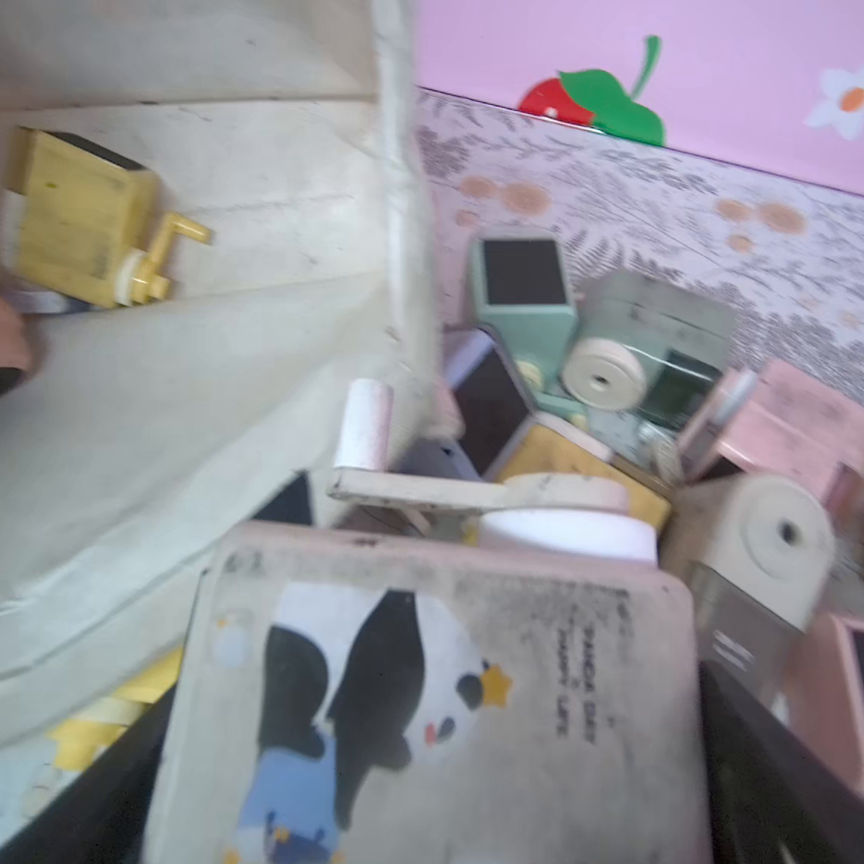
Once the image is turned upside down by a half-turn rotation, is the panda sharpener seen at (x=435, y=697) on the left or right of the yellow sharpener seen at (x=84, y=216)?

left

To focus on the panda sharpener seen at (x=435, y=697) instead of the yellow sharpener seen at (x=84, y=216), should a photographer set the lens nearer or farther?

nearer

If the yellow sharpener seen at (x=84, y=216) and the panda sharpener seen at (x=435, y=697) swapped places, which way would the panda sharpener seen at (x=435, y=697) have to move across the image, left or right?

left

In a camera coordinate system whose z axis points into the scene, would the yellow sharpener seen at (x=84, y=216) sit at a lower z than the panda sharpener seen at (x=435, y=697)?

no

